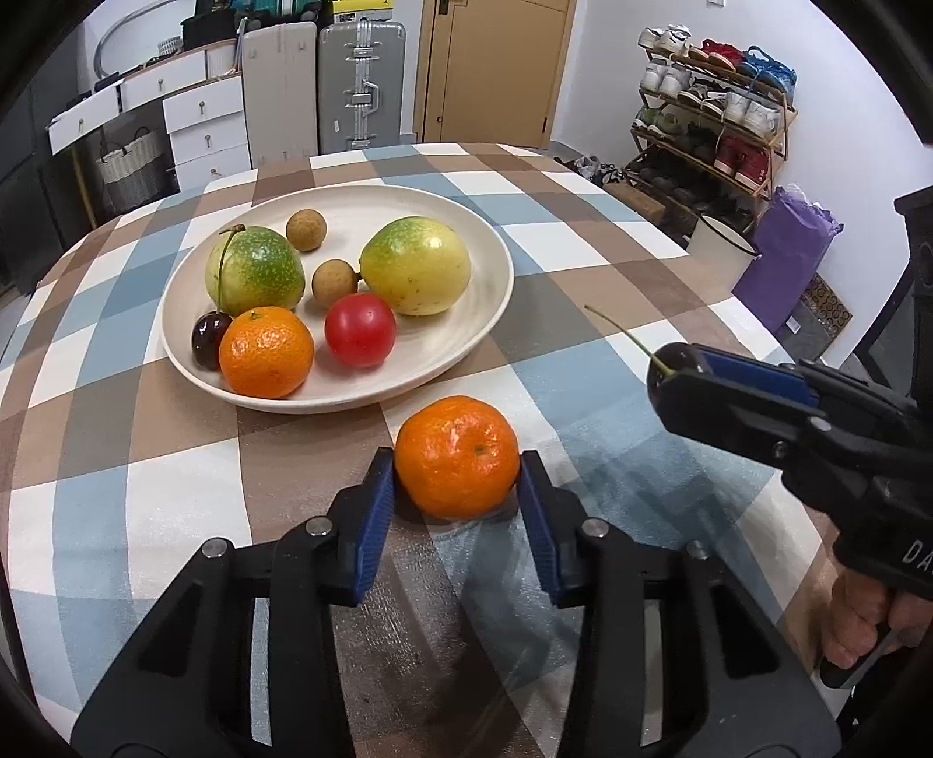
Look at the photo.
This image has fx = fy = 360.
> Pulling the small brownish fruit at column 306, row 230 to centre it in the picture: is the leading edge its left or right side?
right
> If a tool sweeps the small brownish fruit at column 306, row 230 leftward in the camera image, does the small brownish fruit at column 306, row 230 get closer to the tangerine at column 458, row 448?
no
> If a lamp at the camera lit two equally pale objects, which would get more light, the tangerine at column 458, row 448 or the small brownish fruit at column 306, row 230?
the tangerine
